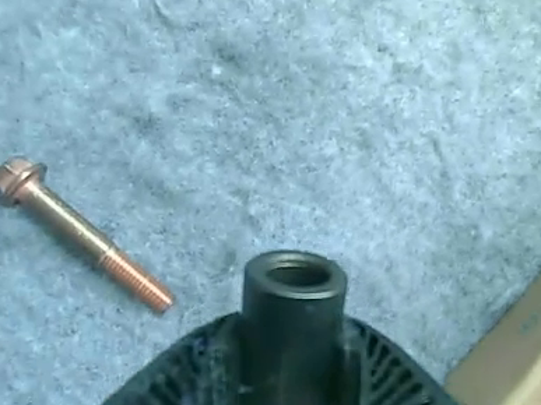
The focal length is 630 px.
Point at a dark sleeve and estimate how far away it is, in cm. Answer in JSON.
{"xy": [291, 369], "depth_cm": 11.5}
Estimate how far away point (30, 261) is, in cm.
22.7
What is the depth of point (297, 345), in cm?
11.4
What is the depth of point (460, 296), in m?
0.244
